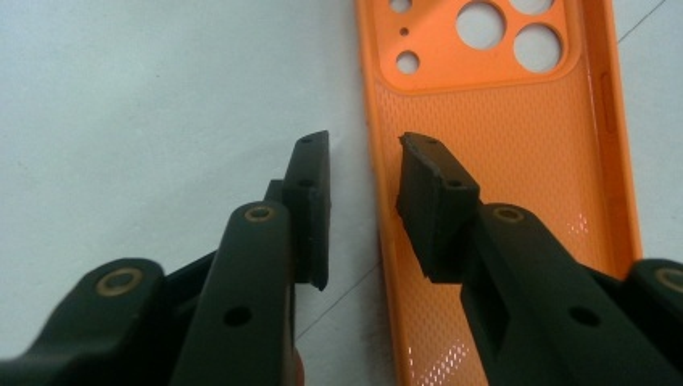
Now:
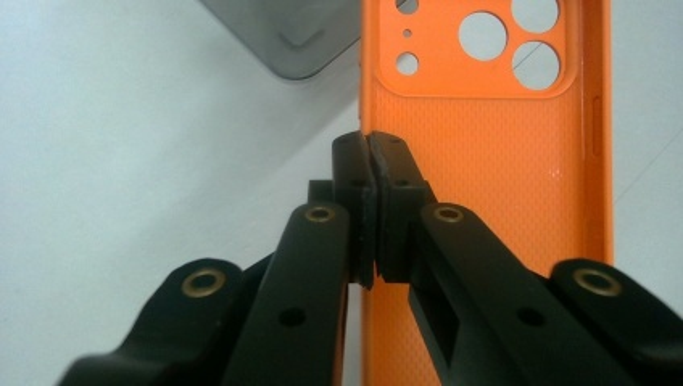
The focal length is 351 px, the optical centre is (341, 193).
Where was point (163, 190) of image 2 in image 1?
[158, 127]
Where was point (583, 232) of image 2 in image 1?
moved
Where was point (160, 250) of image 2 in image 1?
[160, 225]
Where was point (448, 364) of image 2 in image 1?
on the gripper
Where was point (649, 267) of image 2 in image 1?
out of view
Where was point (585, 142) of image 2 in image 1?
moved
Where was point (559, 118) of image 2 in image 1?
moved
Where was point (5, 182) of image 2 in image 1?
out of view
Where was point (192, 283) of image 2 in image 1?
on the gripper
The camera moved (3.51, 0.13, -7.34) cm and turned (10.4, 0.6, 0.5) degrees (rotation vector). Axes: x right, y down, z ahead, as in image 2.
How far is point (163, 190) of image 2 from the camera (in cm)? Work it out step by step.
Same point in image 1: (158, 127)
Lens distortion: small
With the camera's turn undone = (158, 127) rotated by (-10.4, -0.6, -0.5) degrees = (156, 193)
Disparity in x = 156 - 163 = -7 px, too small to triangulate
Depth ≈ 18.8 cm
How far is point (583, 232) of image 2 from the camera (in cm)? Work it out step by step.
Same point in image 1: it moved, so can't triangulate
Depth ≈ 10.4 cm
